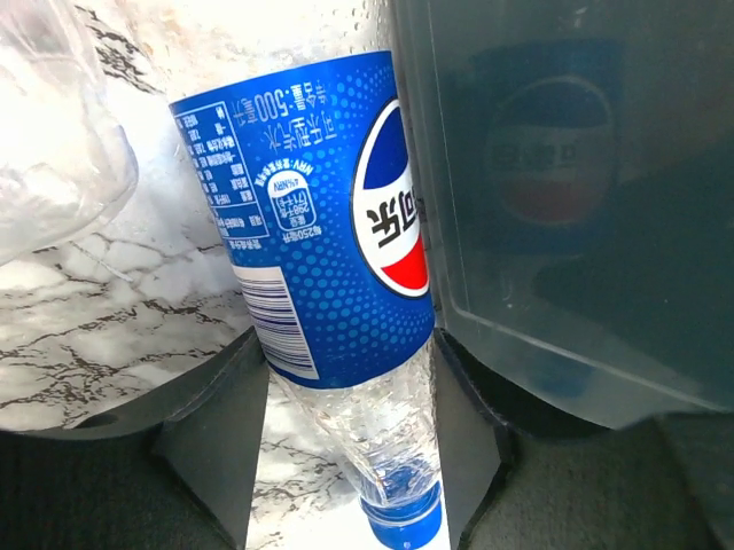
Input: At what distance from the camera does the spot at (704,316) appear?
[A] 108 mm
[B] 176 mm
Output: [A] 108 mm
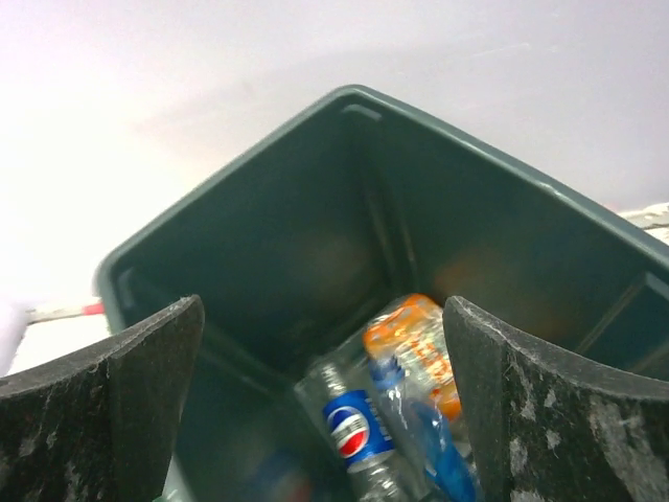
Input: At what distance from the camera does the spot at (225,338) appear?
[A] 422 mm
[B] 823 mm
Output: [A] 422 mm
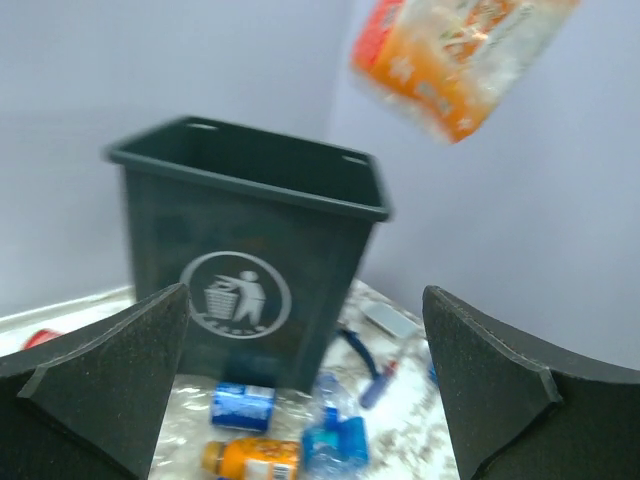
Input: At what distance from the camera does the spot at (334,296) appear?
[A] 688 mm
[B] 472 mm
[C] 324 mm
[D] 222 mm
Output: [B] 472 mm
